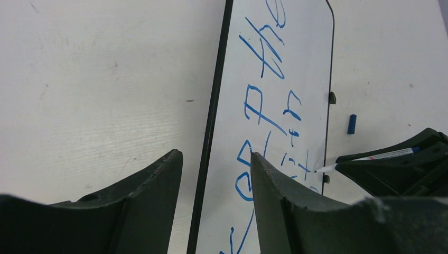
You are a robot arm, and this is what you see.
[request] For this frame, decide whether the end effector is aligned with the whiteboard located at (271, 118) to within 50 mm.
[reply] nope
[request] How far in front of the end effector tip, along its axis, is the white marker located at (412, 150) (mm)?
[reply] 83 mm
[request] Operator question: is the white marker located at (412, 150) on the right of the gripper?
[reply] yep
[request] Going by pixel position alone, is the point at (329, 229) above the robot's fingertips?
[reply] nope
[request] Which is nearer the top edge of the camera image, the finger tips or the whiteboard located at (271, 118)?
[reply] the whiteboard located at (271, 118)
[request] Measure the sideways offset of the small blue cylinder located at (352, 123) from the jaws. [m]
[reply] right: 0.265 m
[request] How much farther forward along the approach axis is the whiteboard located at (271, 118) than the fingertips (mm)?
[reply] 94 mm
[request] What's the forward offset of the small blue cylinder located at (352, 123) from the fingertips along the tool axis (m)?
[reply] 0.223 m
